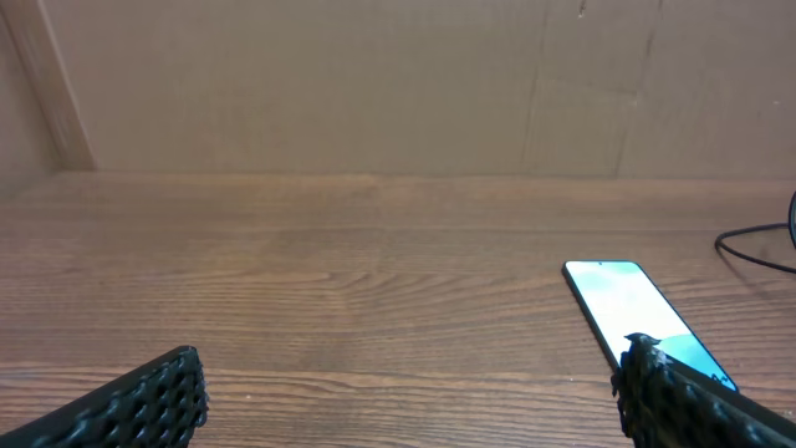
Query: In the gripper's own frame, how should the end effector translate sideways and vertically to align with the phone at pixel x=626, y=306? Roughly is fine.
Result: It's 20 cm to the right and 15 cm down.
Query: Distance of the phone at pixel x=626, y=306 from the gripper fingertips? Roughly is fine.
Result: I'd put it at 32 cm.
